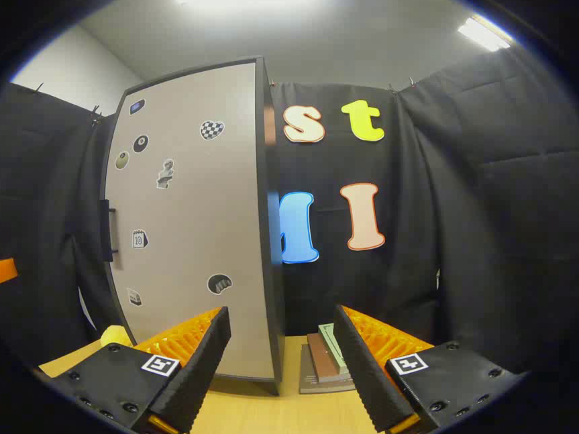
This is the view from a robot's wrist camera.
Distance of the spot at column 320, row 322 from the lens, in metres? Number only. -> 0.877
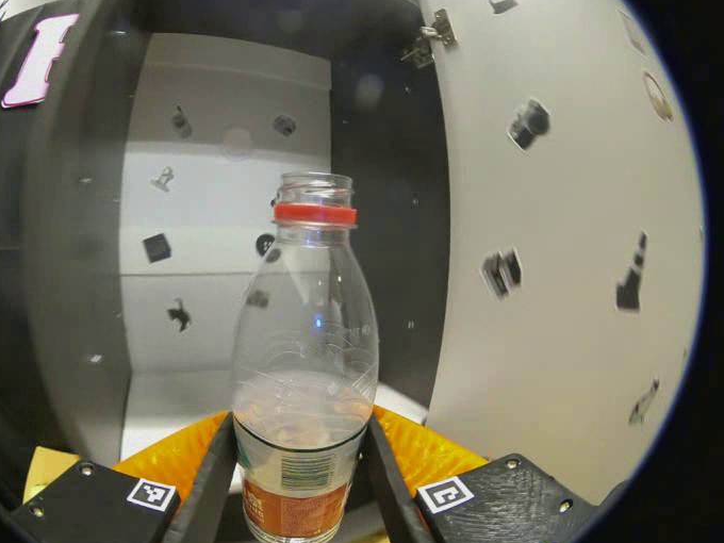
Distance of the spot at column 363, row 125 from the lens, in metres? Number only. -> 0.460
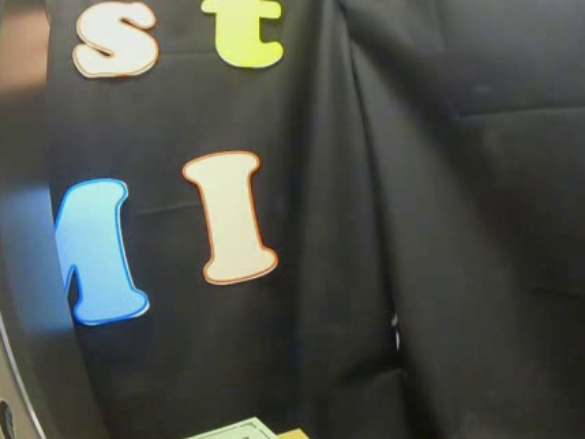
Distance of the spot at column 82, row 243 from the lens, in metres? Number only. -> 0.735
